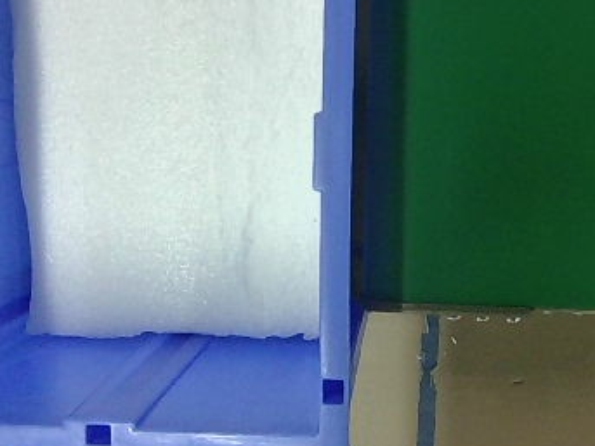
- Looking at this photo, what's the depth of the point at (509,87)?
- That's 351 mm.
- What's the distance between the point at (387,32) and the point at (509,87)?
- Close to 60 mm.
- Find the distance between the point at (387,32) and the camera.
- 354 mm, roughly.
- Tell me the distance from the camera to the point at (252,377).
- Somewhere near 386 mm.
- The point at (106,183) or the point at (410,158): which one is farther away from the camera?
- The more distant is the point at (106,183).
- Tell me the distance from the viewpoint to the point at (162,98).
- Estimated at 414 mm.
